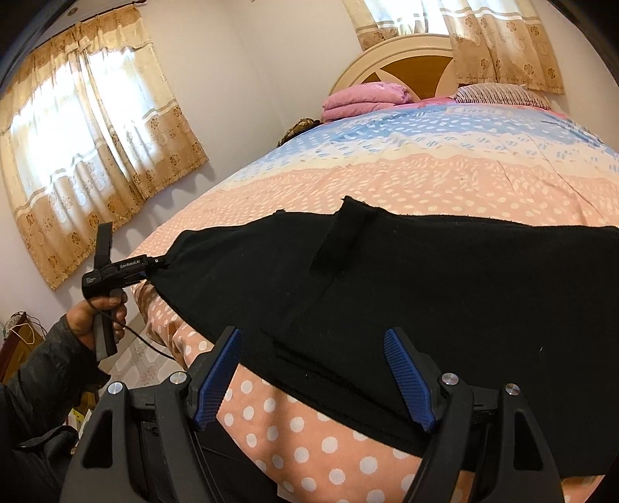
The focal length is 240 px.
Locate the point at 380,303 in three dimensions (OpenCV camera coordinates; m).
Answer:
(0.042, 0.022, 0.140)

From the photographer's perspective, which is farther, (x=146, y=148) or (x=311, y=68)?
(x=311, y=68)

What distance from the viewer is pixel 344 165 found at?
18.05 inches

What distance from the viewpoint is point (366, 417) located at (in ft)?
0.331

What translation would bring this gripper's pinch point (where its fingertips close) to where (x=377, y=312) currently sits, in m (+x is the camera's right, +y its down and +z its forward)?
(0.038, -0.009, 0.007)

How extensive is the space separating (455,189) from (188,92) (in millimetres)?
2065

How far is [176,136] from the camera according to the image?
4.439 feet

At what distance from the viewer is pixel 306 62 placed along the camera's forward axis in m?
1.536

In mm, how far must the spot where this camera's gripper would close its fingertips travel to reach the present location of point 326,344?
13

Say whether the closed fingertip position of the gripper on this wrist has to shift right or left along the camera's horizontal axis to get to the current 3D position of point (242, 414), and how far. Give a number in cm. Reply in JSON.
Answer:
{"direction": "left", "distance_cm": 4.8}

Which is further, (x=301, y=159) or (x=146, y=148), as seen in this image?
(x=146, y=148)

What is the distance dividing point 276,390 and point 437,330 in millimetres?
106

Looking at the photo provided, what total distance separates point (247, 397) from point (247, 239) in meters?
0.188

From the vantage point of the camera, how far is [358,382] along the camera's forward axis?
11.1 centimetres

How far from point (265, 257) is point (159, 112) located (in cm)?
181.5

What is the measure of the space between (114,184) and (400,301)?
5.570 feet

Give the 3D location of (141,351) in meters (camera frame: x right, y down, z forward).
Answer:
(-1.133, 0.564, 1.209)

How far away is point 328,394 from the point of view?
12.0 cm

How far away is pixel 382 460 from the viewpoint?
8.5 cm

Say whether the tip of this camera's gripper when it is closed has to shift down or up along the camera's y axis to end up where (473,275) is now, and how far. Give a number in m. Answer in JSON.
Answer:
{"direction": "up", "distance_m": 0.031}

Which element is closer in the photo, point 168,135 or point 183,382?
point 183,382

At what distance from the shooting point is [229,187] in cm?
72.6

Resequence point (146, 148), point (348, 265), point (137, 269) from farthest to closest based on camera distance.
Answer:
point (146, 148)
point (137, 269)
point (348, 265)

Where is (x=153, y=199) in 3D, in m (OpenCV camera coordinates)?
(-1.119, -0.478, 1.371)

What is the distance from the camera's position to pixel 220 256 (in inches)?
11.26

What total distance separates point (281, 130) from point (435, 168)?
2.319 meters

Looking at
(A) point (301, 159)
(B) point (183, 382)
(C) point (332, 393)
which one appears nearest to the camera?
(B) point (183, 382)
